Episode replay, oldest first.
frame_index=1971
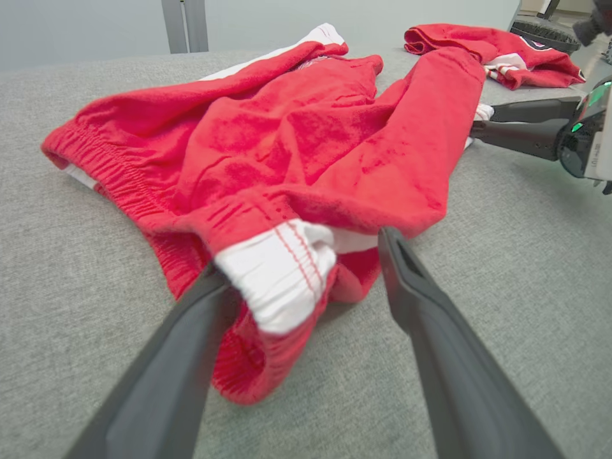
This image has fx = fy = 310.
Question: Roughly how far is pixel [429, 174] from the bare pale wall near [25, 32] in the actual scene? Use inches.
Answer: 26.7 inches

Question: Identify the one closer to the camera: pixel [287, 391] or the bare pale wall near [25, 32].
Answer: pixel [287, 391]

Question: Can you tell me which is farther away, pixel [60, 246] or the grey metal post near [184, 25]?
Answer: the grey metal post near [184, 25]

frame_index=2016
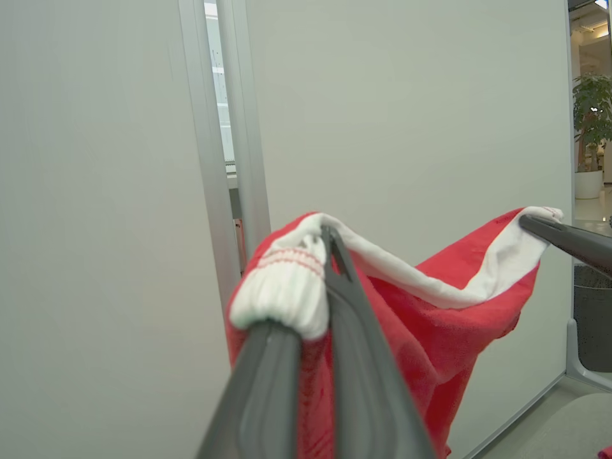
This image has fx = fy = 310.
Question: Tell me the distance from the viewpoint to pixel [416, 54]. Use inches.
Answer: 21.5 inches

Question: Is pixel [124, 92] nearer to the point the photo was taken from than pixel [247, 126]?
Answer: yes

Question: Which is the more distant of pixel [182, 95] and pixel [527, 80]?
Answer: pixel [527, 80]

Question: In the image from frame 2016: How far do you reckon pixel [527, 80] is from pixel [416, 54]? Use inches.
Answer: 14.4 inches

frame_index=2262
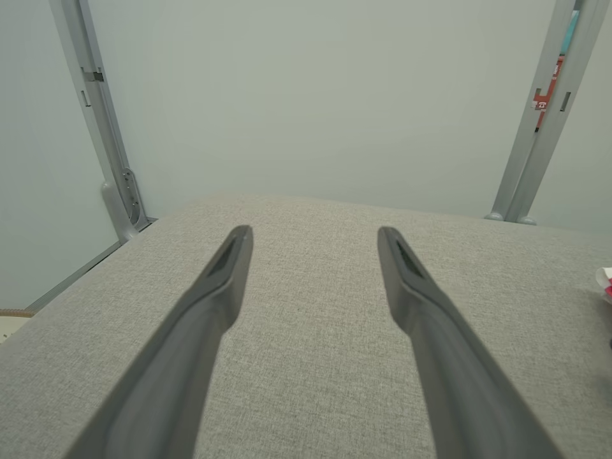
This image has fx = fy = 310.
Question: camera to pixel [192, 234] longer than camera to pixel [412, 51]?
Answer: no

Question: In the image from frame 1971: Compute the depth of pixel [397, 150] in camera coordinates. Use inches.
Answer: 6.9 inches

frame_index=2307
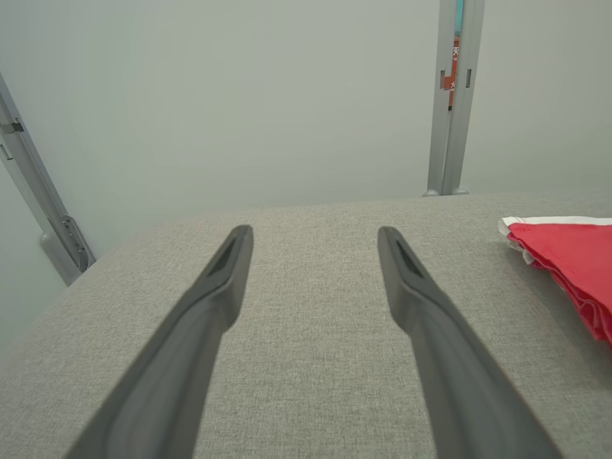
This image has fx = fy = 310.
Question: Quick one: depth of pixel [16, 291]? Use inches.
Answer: 26.5 inches

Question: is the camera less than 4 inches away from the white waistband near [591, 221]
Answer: no

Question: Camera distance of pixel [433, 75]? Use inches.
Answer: 24.2 inches

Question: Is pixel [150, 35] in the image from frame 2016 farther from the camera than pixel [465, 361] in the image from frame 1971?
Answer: yes

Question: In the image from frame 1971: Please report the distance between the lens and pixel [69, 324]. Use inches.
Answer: 4.8 inches

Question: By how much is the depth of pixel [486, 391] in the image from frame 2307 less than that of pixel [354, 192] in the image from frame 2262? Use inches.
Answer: 27.3 inches

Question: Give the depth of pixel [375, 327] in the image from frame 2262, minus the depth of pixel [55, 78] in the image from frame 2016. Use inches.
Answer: -2.6 inches

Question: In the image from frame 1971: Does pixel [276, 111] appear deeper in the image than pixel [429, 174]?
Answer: yes

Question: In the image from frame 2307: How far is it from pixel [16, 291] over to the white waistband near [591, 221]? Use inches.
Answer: 39.3 inches

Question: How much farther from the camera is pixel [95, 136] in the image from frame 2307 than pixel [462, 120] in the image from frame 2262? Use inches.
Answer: 4.6 inches

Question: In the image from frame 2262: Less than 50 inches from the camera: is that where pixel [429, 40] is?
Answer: yes

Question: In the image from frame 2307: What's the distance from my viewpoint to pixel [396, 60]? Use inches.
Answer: 23.8 inches

